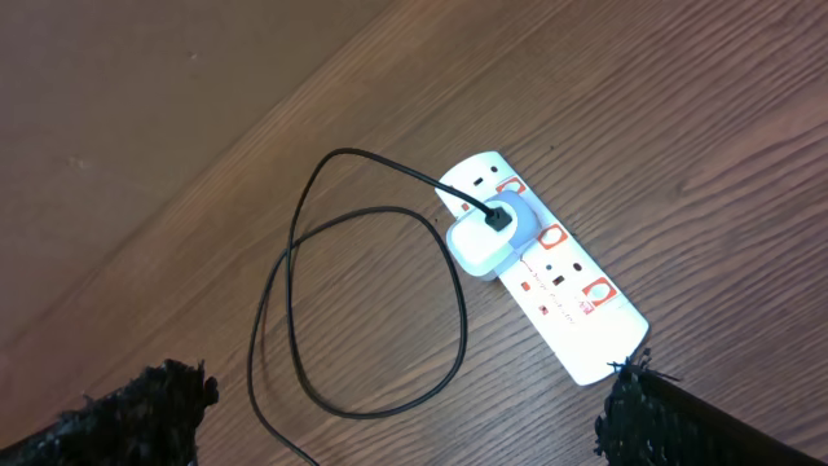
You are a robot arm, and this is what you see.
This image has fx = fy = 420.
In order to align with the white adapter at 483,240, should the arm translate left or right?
Right, judging by the image.
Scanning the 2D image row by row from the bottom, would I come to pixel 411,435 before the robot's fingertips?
Yes.
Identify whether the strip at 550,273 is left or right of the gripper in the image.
Right, as far as I can tell.
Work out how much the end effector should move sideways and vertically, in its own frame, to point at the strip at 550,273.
Move 10.5cm right and 9.1cm down.
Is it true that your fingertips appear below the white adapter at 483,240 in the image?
Yes.
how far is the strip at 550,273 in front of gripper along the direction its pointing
Roughly 20.6cm ahead of the tips.
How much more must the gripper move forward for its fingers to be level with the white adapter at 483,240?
21.5cm.
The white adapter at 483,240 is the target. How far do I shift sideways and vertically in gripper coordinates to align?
The gripper should go 5.4cm right and 6.7cm down.
